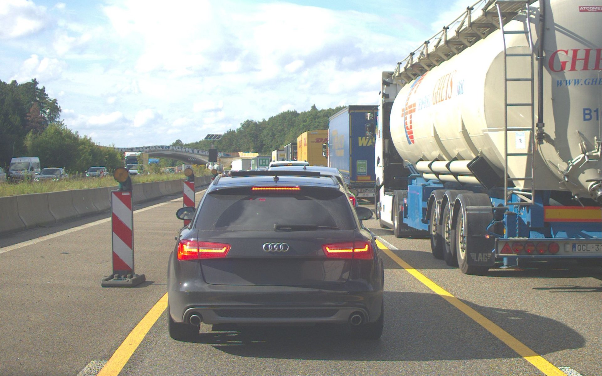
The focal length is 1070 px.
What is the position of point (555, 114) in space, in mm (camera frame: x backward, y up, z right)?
(-12739, 826, 3040)

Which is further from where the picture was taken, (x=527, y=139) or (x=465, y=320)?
(x=527, y=139)

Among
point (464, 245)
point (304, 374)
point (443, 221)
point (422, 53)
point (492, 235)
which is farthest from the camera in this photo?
point (422, 53)

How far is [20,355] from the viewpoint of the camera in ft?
28.4

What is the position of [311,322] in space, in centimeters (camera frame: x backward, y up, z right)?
(-840, -108, 10)

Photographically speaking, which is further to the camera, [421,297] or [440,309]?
[421,297]

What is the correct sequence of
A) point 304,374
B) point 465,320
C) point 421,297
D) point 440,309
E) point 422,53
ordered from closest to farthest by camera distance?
1. point 304,374
2. point 465,320
3. point 440,309
4. point 421,297
5. point 422,53

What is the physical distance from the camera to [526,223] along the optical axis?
13.3m

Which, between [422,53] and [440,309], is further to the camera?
[422,53]

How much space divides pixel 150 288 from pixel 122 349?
4580 millimetres

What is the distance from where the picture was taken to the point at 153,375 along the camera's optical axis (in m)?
8.10

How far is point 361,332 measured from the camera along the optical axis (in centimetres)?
881

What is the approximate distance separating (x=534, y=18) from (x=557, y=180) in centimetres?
199

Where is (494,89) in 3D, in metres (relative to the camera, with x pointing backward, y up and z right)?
(-13.49, 1.18, 2.46)

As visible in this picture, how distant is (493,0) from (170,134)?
14.9 ft

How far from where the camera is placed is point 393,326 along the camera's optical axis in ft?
34.7

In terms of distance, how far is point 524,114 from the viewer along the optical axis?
13228 mm

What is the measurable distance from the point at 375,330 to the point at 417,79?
15313 mm

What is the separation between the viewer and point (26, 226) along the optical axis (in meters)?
25.2

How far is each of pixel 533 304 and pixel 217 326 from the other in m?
5.08

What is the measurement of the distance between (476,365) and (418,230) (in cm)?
1455

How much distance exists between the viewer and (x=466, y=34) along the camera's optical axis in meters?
15.9

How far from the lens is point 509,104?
43.7 feet
